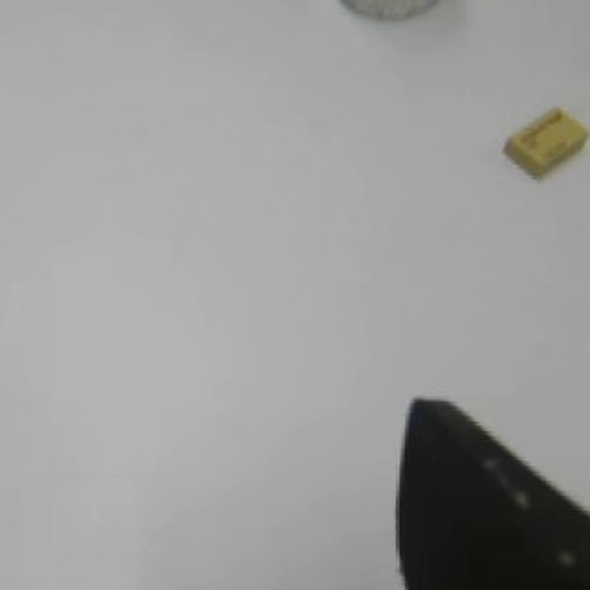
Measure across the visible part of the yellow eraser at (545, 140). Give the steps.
Physical size ≈ 2.1 cm
Opposite edges: (534, 123), (560, 161)
Size in pixels = sqrt((560 - 534)^2 + (161 - 123)^2) = 46 px
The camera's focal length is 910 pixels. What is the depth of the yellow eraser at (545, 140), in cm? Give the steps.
Distance from the camera = focal length * physical size / size in pixels = 910 * 2.1 / 46 = 41.5 cm
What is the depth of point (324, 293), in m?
0.385
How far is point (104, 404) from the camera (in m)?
0.360
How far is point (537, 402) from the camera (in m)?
0.356
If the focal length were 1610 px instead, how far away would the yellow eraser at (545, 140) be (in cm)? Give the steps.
Distance from the camera = focal length * physical size / size in pixels = 1610 * 2.1 / 46 = 73.5 cm
